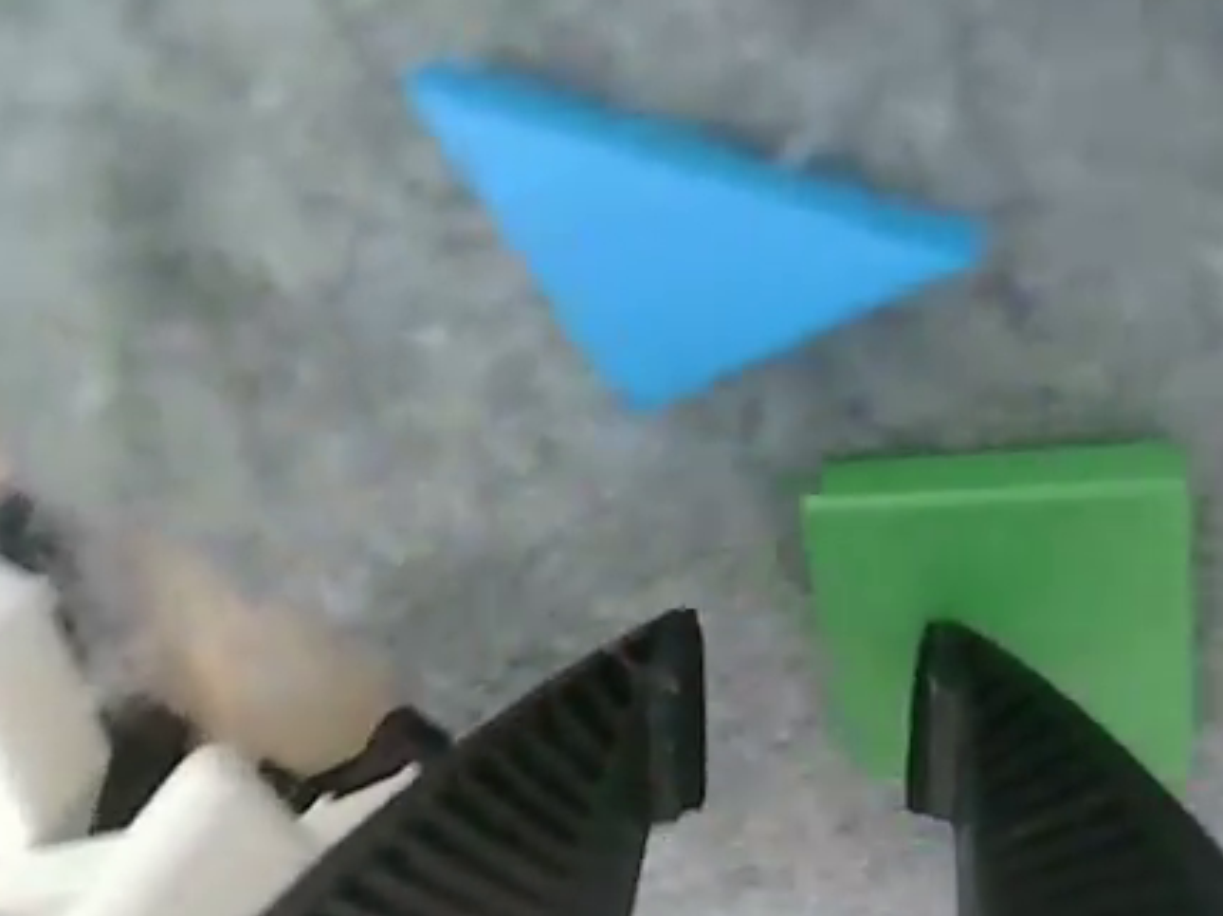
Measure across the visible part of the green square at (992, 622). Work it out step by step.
True size ≈ 3.5 cm
Edges: (820, 627), (1195, 617)
Size in pixels = √((1195 - 820)² + (627 - 617)²) = 375 px
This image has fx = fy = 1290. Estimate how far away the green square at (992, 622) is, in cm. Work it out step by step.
Distance = focal length × true size / size in pixels = 1290 × 3.5 / 375 = 12.0 cm
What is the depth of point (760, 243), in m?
0.106
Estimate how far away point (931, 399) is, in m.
0.117
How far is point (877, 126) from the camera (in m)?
0.106
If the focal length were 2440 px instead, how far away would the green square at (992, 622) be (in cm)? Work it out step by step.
Distance = focal length × true size / size in pixels = 2440 × 3.5 / 375 = 22.8 cm
